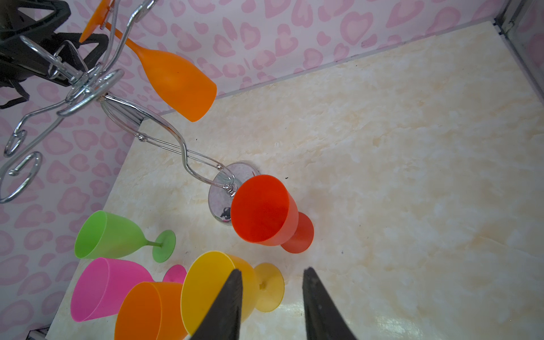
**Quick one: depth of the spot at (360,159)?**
384 millimetres

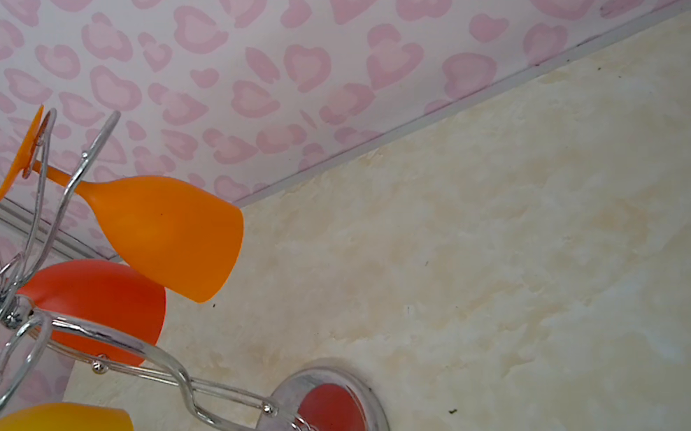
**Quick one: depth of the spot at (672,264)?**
386 millimetres

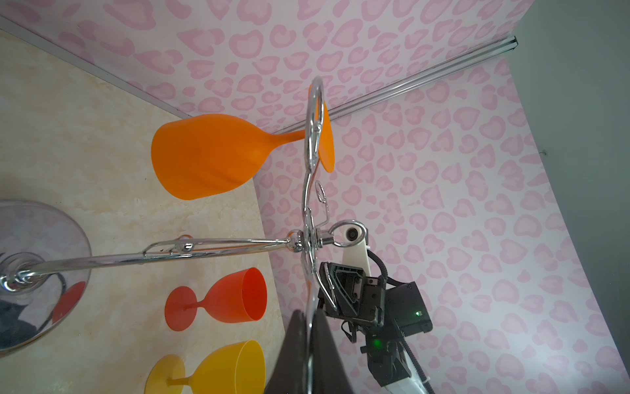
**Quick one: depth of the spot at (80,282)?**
294 millimetres

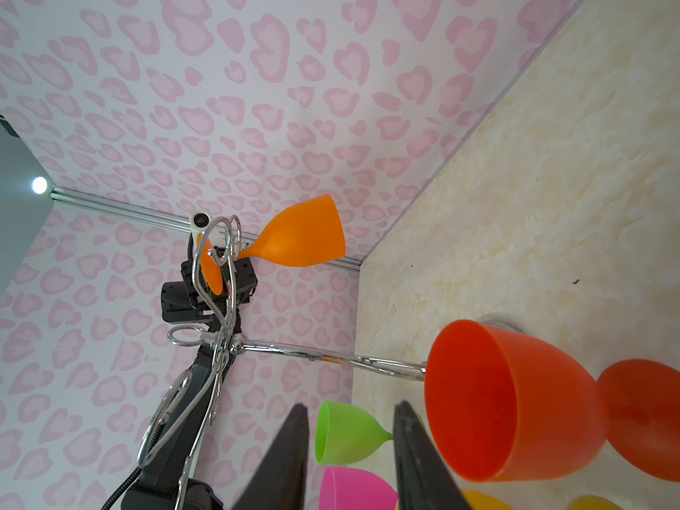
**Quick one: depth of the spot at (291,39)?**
454 millimetres

